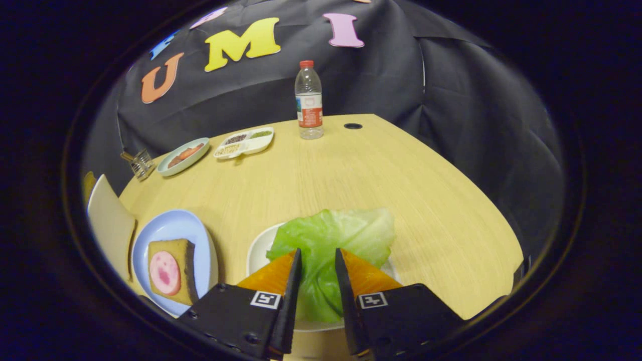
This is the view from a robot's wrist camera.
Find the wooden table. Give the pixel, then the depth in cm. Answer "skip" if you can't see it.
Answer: 351,170, 29.2 cm
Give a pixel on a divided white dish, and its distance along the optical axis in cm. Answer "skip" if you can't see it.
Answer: 245,143, 38.1 cm
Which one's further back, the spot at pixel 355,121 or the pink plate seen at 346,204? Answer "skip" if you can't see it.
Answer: skip
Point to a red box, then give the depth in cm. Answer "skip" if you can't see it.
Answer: skip
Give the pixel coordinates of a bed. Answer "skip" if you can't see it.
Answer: skip
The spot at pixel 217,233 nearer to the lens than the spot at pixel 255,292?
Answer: No
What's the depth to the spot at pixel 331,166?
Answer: Around 30.3 cm.
